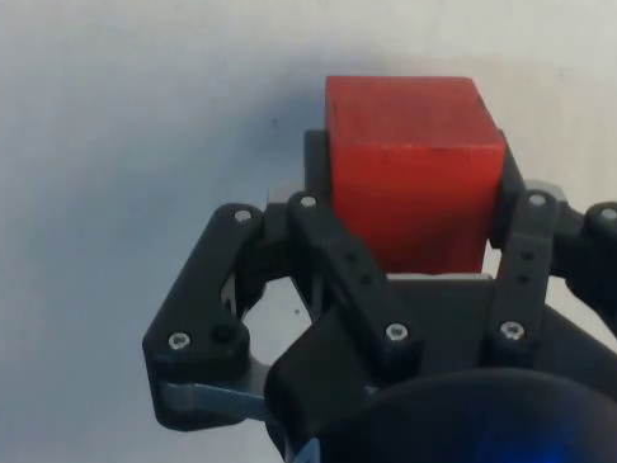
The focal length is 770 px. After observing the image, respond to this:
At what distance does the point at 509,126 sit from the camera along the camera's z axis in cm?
31.7

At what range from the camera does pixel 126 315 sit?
0.36m

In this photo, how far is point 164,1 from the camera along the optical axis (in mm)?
286

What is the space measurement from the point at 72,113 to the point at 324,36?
10.3 cm

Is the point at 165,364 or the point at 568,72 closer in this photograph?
the point at 165,364

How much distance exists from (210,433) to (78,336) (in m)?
0.09

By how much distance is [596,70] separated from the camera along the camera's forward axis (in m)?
0.30

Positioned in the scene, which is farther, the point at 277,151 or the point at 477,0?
the point at 277,151

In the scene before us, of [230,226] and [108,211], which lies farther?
[108,211]

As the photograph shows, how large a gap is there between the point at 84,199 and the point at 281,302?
10.0 cm

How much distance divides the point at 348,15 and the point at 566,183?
0.393ft

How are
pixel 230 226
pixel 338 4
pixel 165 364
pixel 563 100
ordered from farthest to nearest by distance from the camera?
pixel 563 100
pixel 338 4
pixel 230 226
pixel 165 364

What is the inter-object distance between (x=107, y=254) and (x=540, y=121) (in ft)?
0.64

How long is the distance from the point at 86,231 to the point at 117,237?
13 millimetres

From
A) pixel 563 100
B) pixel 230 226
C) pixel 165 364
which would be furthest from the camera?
pixel 563 100

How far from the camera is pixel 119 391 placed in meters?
0.39

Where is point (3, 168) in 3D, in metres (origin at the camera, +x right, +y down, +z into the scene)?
(-0.125, -0.026, 0.321)

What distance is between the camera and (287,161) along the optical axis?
12.71 inches

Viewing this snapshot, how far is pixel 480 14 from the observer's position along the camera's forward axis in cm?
29.2

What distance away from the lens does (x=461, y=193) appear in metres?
0.20

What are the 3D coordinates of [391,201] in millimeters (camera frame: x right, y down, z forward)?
(21, -8, 198)

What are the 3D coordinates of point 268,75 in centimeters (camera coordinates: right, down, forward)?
(-1.5, -6.0, 30.2)

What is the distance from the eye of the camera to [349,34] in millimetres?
294
